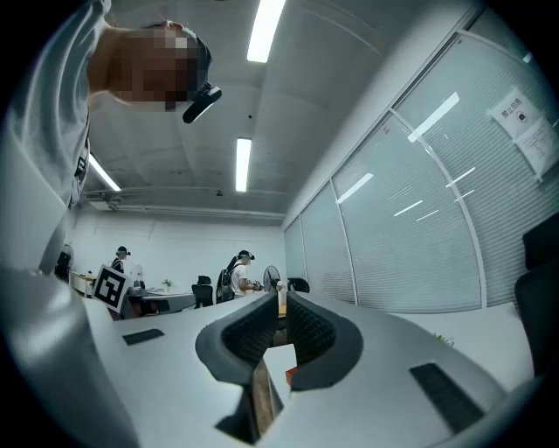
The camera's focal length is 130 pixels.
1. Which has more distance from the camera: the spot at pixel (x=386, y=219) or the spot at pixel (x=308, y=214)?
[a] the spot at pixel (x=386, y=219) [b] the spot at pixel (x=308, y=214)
b
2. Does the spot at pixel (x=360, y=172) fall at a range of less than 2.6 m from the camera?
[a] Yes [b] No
a
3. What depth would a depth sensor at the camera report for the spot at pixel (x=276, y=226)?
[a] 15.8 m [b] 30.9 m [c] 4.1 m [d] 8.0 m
c
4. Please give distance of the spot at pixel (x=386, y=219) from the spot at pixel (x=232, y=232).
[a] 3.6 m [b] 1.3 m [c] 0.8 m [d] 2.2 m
a
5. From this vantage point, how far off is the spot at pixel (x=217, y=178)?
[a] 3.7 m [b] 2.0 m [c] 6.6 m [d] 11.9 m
a
